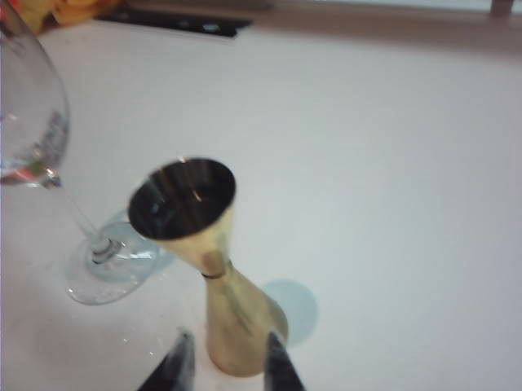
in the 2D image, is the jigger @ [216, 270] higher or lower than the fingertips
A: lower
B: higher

B

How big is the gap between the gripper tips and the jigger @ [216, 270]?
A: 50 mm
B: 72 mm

B

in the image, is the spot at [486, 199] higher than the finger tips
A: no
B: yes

B

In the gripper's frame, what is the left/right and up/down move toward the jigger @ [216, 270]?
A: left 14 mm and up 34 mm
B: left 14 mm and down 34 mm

B

